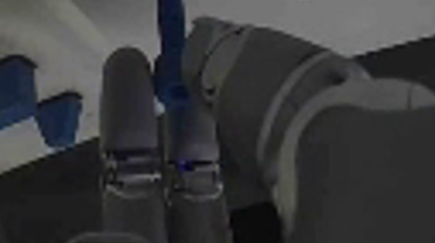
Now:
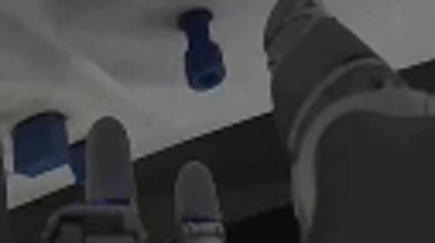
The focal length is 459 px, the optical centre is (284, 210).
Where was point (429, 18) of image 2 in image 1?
out of view
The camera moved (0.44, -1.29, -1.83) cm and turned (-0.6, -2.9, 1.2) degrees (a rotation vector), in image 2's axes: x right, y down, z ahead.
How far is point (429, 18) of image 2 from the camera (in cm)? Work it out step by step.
In image 1: out of view, so can't triangulate
Estimated depth ≈ 22.2 cm
